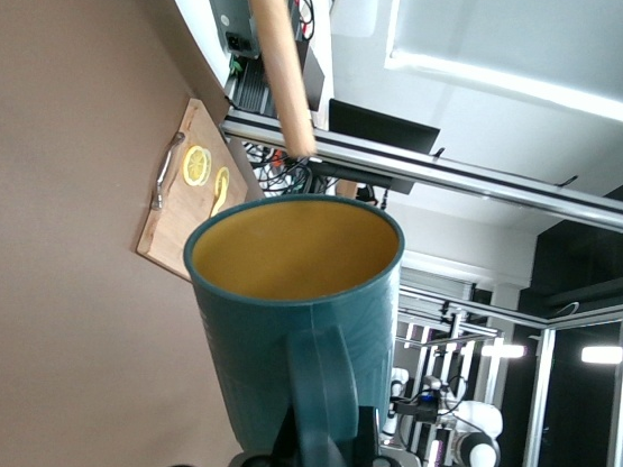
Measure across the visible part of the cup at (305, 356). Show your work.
Physical span ≈ 6.6 cm
Edges: (209, 346), (391, 365)
Span in the image = √((391 − 209)² + (365 − 346)²) = 183 px
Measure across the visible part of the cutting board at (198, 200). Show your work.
Physical span ≈ 23.8 cm
Edges: (173, 272), (221, 137)
Span in the image = √((221 − 173)² + (272 − 137)²) = 143 px
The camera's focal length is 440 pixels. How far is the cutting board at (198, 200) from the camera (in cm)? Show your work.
Depth = focal length × physical span / span in the image = 440 × 23.8 / 143 = 73.2 cm
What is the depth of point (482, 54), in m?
2.955
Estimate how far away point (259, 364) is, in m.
0.139
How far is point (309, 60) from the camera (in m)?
0.813
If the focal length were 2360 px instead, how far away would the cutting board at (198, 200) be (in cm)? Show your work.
Depth = focal length × physical span / span in the image = 2360 × 23.8 / 143 = 392.8 cm
